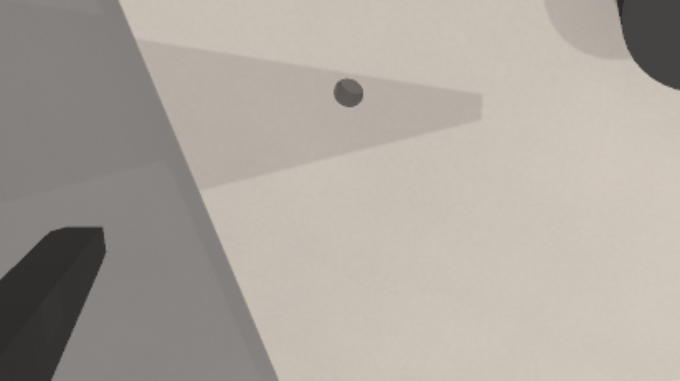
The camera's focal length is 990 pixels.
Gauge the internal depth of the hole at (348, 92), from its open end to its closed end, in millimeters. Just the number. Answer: 6
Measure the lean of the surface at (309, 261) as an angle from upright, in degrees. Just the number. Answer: 90
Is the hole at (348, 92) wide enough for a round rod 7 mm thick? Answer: No.
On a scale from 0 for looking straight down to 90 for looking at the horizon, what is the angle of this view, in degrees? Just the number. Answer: 29
